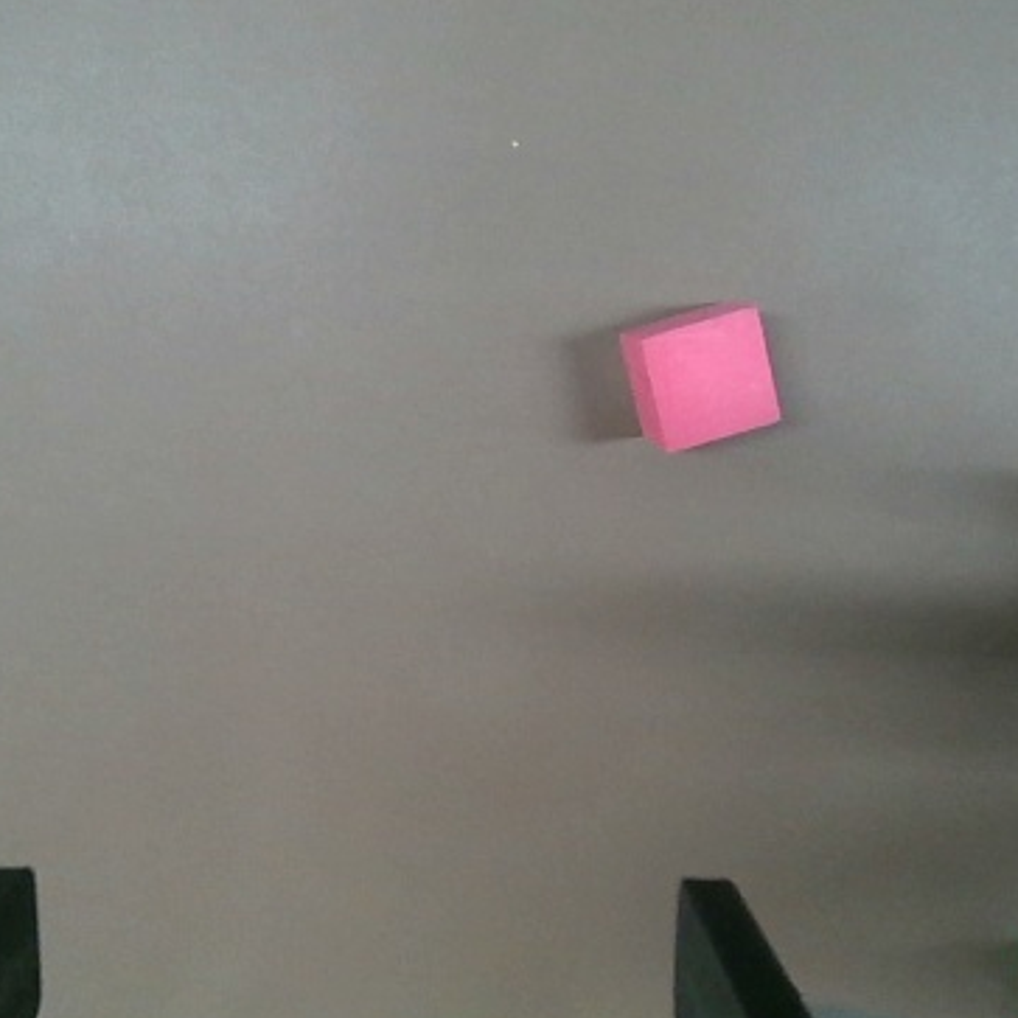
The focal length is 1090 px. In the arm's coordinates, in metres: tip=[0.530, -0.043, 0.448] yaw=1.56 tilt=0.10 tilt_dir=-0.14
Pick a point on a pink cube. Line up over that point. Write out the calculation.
Pink cube: pixel (702, 368)
Spot straight below the gripper: (417, 488)
Offset right in the picture: about 0.143 m
Offset up in the picture: about 0.066 m
Picture right, in the arm's axes = (cos(yaw), sin(yaw)) = (cos(1.56), sin(1.56)) = (0.011, 1.000)
Picture up, in the arm's axes = (-sin(yaw), cos(yaw)) = (-1.000, 0.011)
Move = offset right * picture right + offset up * picture up = 0.143 * (0.011, 1.000) + 0.066 * (-1.000, 0.011) = (-0.064, 0.144) m
Target = tip + move = (0.530, -0.043) + (-0.064, 0.144) = (0.466, 0.101) m
Length of the move = sqrt((-0.064)^2 + 0.144^2) = 0.158 m
Lined up before moving (within 0.02 m)? 0.158 >= 0.02, so no
